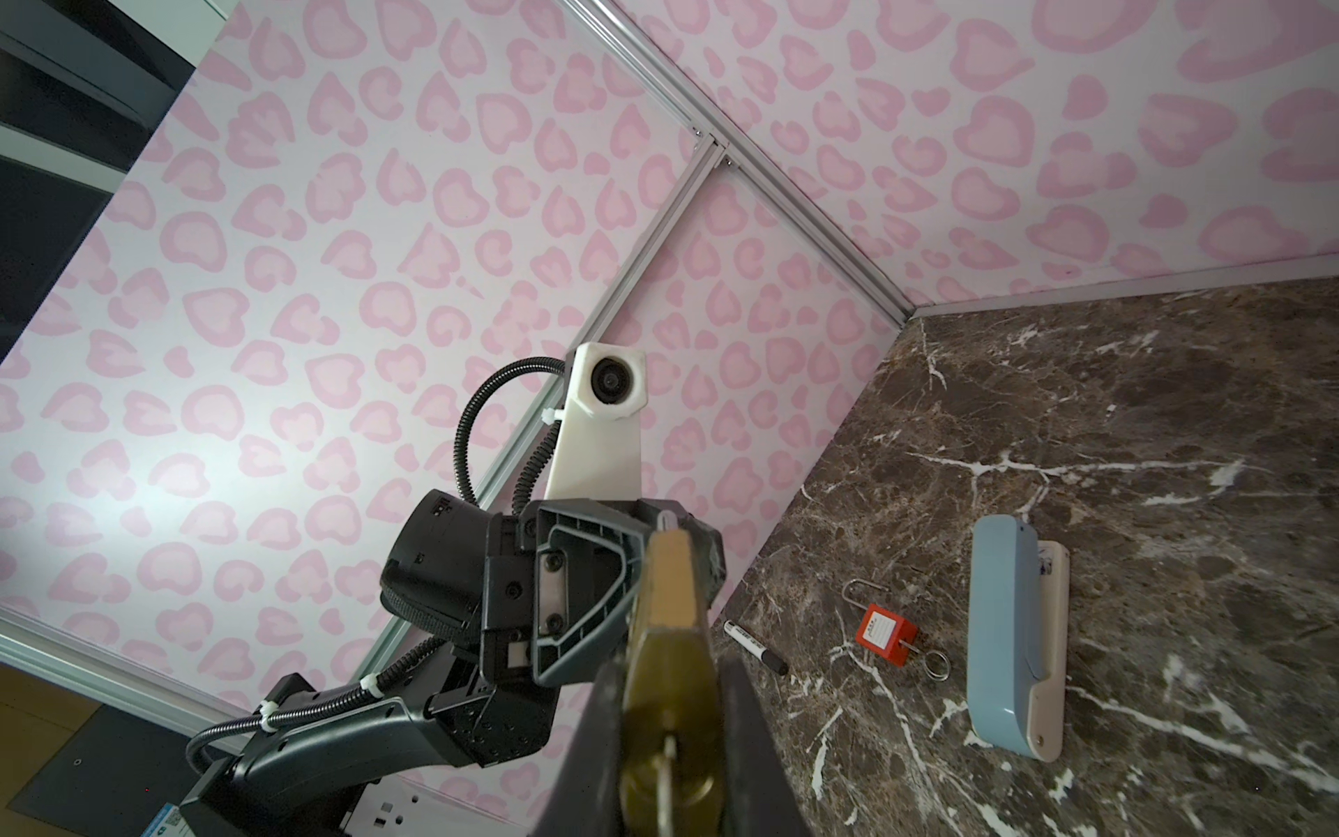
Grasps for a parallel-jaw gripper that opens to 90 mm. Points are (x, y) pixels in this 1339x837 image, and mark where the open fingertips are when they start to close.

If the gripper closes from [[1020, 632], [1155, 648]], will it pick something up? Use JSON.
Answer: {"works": false, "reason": "finger_hits_object"}

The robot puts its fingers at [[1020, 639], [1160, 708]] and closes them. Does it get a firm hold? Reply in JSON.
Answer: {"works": false, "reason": "finger_hits_object"}

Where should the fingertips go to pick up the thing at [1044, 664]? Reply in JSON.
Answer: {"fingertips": [[964, 645], [1074, 612]]}

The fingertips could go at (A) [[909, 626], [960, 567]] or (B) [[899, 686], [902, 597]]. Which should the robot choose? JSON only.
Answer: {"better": "B", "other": "finger_hits_object"}

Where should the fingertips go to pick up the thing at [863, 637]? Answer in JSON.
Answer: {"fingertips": [[879, 670], [907, 610]]}

